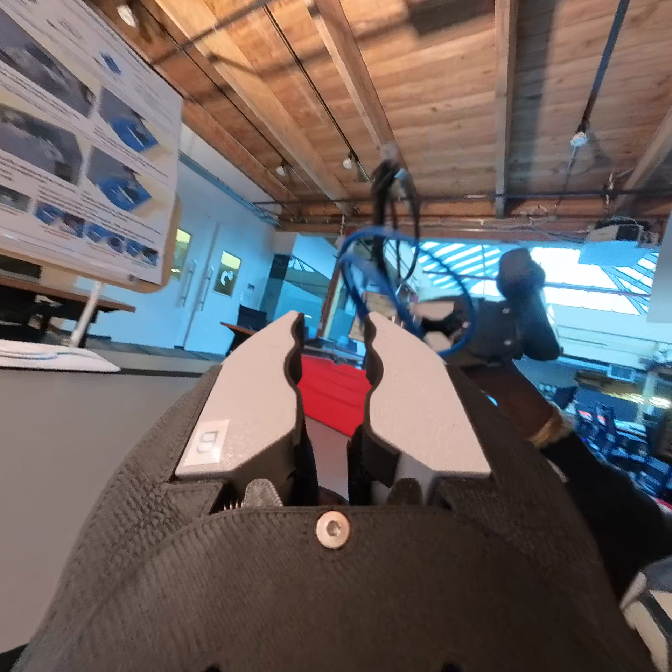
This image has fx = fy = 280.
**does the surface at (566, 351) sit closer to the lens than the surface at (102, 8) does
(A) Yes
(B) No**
(B)

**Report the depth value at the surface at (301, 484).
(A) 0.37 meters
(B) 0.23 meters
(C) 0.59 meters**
(B)

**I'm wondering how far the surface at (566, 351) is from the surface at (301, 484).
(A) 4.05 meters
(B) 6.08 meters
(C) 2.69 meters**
(B)

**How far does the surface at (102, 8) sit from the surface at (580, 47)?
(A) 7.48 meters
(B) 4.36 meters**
(B)

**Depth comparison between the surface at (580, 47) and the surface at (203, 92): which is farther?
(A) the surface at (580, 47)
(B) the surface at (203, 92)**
(B)

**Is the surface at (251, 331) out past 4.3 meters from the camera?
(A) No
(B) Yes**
(A)

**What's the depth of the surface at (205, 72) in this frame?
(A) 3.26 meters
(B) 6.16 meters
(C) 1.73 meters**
(A)

